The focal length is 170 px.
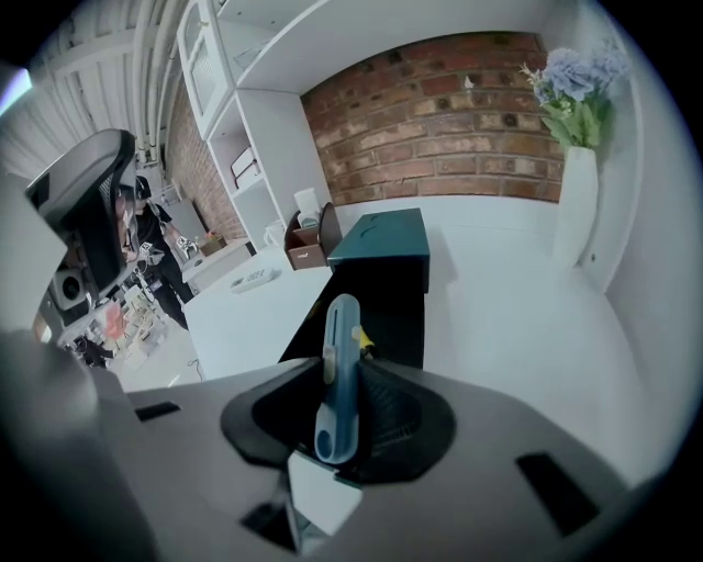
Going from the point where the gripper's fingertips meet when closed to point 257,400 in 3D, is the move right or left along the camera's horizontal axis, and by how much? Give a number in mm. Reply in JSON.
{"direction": "left", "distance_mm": 26}

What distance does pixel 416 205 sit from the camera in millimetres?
433

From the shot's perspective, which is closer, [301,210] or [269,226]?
[301,210]

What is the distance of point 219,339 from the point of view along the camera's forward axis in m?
0.273

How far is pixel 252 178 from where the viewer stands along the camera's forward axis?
17.78 inches

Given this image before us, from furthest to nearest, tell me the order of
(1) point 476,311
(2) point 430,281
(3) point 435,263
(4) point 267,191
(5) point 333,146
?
(4) point 267,191 > (5) point 333,146 > (3) point 435,263 > (2) point 430,281 > (1) point 476,311

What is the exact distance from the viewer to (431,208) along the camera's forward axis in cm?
41.4

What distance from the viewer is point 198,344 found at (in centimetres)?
27.4

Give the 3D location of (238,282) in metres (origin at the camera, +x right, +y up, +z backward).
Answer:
(-0.280, -0.008, -0.411)

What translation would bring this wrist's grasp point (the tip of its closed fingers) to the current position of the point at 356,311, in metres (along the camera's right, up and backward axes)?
(0.017, 0.031, -0.009)

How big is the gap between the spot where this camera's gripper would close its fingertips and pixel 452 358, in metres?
0.143

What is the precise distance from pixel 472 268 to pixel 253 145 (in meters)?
0.558

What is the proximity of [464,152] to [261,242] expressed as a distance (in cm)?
76.7

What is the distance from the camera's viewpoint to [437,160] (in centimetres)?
38.0

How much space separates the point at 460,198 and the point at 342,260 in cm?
37.5

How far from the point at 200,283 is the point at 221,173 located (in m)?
0.831

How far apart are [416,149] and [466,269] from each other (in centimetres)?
38.9

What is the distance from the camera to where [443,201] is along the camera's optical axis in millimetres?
386

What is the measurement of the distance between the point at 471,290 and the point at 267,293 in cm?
40.0

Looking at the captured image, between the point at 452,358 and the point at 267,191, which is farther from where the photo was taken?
the point at 267,191

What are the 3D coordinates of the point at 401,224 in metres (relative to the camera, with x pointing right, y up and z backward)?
(0.116, 0.109, -0.306)

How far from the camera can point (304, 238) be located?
16.23 inches

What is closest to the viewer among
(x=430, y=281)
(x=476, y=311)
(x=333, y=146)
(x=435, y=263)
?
(x=476, y=311)

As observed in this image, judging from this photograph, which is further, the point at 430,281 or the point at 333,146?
the point at 333,146

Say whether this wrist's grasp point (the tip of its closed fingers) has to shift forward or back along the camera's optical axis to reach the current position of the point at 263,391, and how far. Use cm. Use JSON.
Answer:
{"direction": "back", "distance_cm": 4.7}

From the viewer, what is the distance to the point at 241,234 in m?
1.417

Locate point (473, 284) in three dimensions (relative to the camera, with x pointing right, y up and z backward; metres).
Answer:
(0.210, -0.008, -0.224)
